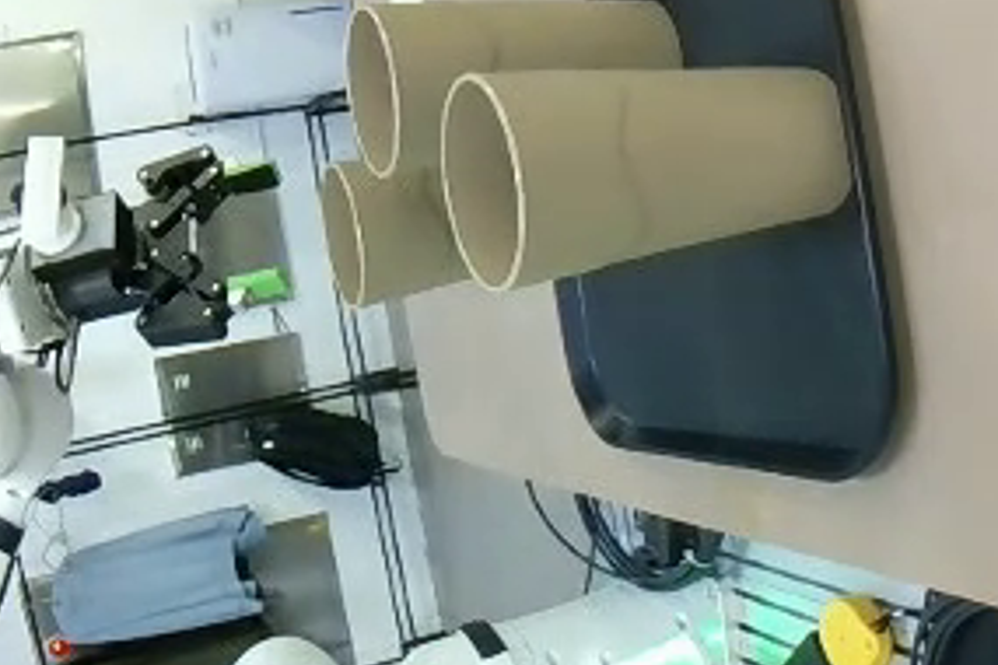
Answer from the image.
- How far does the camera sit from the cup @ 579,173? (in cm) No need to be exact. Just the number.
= 46
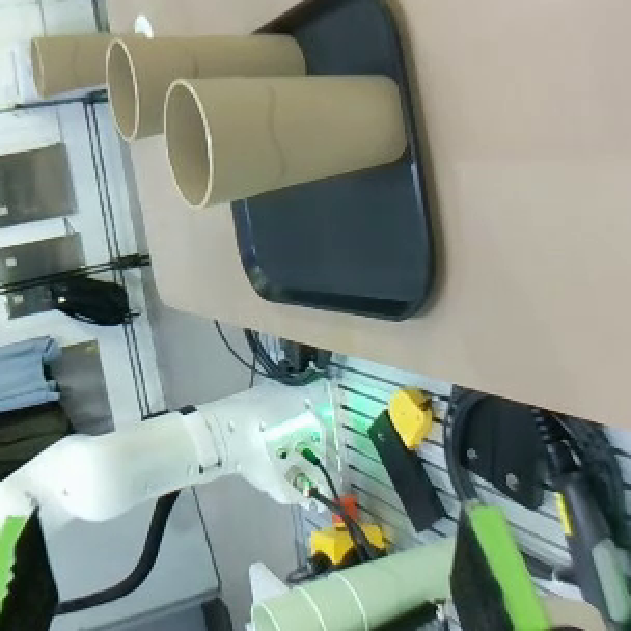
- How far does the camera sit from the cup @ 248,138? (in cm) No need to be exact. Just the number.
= 46
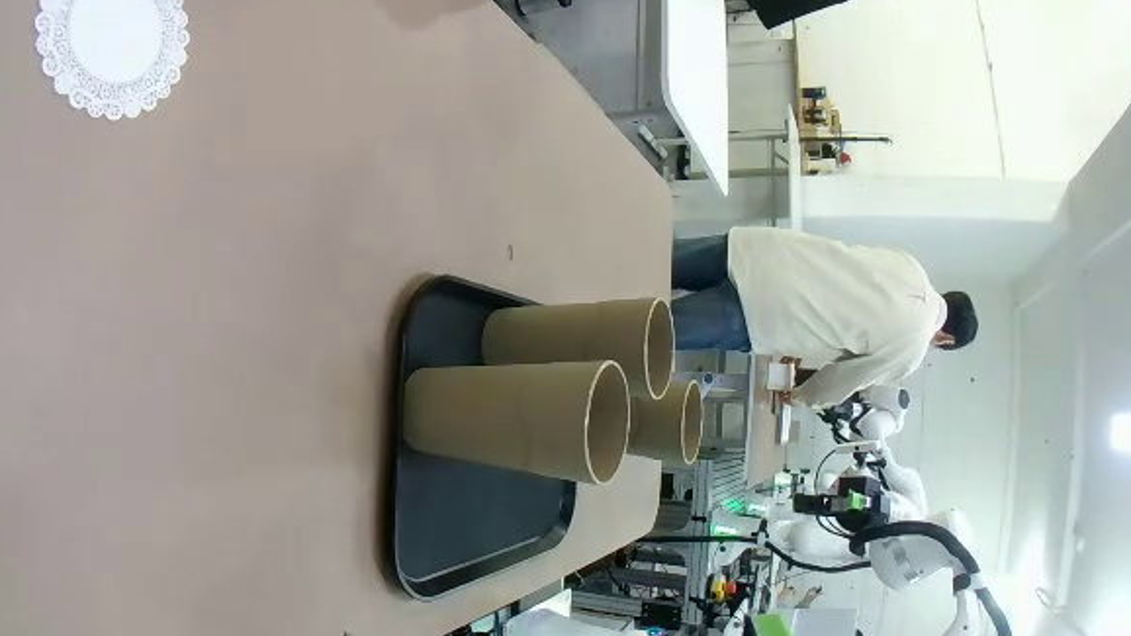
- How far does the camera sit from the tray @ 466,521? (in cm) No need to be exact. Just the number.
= 63
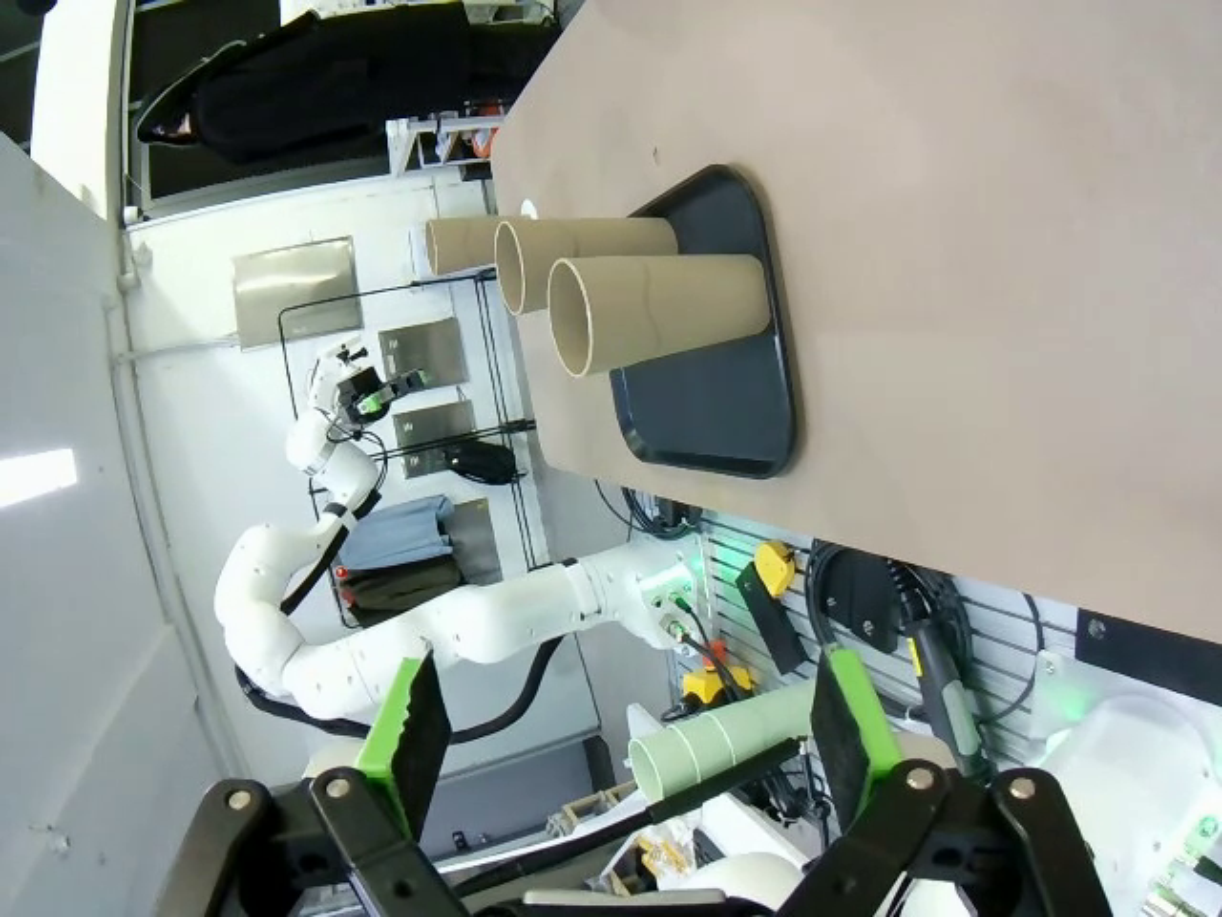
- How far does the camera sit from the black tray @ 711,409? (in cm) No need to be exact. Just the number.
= 65
